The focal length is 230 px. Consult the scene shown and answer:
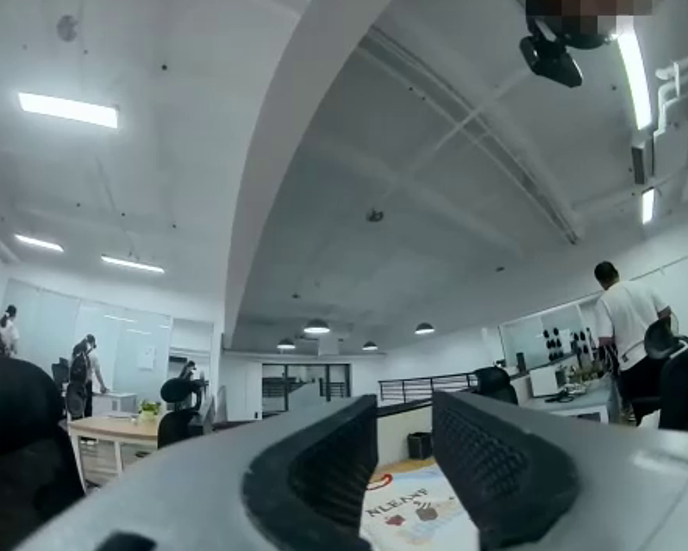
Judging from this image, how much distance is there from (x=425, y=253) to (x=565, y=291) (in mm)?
3456

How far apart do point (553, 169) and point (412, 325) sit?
5529 millimetres

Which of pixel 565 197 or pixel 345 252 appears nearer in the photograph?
pixel 565 197

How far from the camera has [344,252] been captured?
14.793 ft

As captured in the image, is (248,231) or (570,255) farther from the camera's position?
(570,255)

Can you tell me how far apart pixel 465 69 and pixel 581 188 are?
2857 mm

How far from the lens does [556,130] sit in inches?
68.80

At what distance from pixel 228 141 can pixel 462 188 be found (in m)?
3.132

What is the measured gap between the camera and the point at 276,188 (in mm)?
1308

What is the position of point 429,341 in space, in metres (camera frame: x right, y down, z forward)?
(2.485, 1.966, 6.471)

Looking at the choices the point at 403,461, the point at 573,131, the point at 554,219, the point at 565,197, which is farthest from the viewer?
the point at 554,219

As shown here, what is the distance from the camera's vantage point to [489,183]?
110.23 inches

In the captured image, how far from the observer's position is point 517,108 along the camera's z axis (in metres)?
1.672

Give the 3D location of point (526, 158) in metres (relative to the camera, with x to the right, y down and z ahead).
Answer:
(2.104, -1.458, 2.103)

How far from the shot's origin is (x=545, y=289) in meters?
4.219

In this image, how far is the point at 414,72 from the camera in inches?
61.82

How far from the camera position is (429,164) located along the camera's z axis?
2659 mm

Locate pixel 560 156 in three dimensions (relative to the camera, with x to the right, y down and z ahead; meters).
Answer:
(2.700, -1.610, 2.036)

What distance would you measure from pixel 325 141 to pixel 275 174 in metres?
1.610

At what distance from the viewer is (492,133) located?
6.048 ft

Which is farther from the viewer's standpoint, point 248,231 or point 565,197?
point 565,197

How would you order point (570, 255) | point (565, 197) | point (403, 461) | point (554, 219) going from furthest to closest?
point (570, 255), point (554, 219), point (565, 197), point (403, 461)

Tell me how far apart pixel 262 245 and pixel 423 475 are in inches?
163.74
